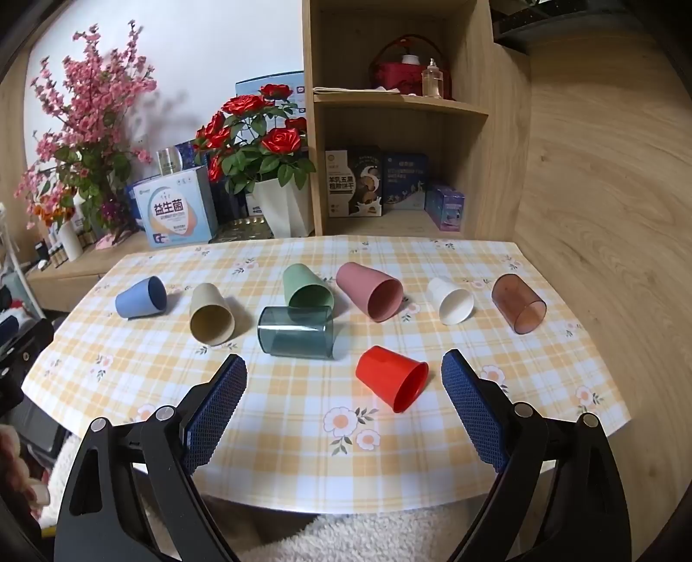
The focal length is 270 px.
Depth reading at the yellow plaid floral tablecloth @ 303,454? Use inches. Digits only. -> 9.7
How wide does the hand have to open to take the small red plastic cup @ 392,377? Use inches. Digits only. -> 2.1
What's the camera's distance to the small red plastic cup @ 392,377? Use inches. Digits only. -> 10.5
